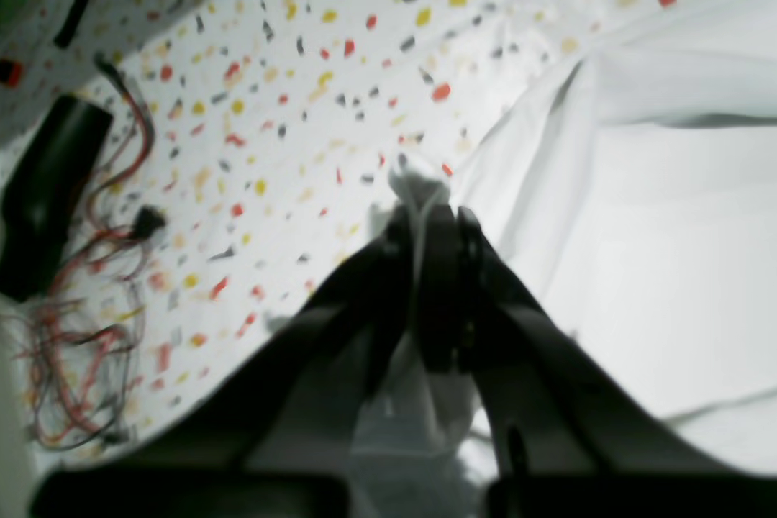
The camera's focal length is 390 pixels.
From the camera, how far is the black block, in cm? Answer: 33.0 cm.
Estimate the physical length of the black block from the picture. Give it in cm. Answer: 18.4 cm.
